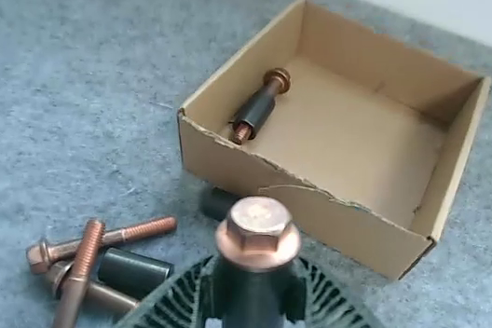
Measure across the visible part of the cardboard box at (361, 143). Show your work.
Actual size: about 15.6 cm
Edges: (208, 79), (458, 185)
Apparent size = sqrt((458 - 208)^2 + (185 - 79)^2) = 272 px
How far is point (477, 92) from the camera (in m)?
0.295
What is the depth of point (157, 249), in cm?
24.1
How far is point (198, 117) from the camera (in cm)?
25.3
